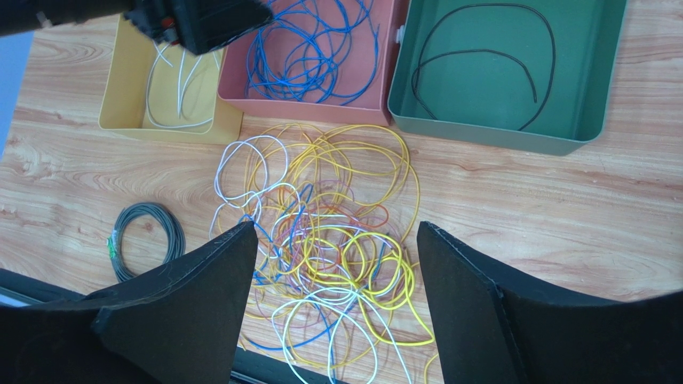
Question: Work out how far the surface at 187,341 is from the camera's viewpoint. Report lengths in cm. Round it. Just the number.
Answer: 8

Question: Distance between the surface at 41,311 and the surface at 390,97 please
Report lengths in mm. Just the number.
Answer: 324

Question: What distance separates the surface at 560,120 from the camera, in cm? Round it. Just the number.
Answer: 34

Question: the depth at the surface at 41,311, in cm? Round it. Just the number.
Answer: 4

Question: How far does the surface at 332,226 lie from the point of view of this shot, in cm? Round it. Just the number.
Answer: 38

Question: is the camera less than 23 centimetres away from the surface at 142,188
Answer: no

